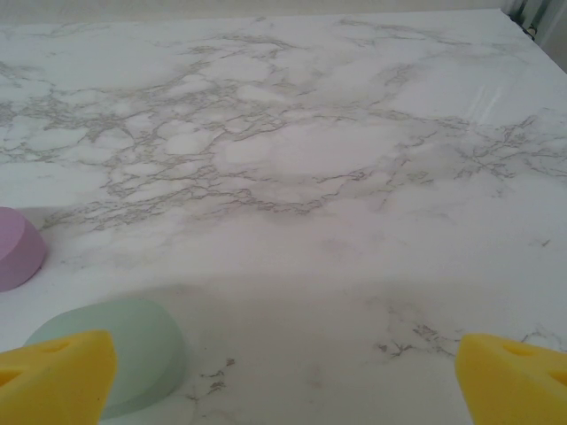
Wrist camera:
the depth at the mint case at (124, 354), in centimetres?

Along the camera's viewing axis, the mint case at (124, 354) is 12.8 centimetres out.

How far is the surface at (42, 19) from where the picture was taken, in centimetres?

From the viewpoint of this photo, the surface at (42, 19) is 36.9 centimetres away.

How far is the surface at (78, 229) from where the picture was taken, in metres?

The surface at (78, 229) is at a depth of 0.193 metres.

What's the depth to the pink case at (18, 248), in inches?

The depth of the pink case at (18, 248) is 6.3 inches.

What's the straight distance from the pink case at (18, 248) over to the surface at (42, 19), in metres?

The Euclidean distance from the pink case at (18, 248) to the surface at (42, 19) measures 0.334 metres.

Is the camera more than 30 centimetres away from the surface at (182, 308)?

no

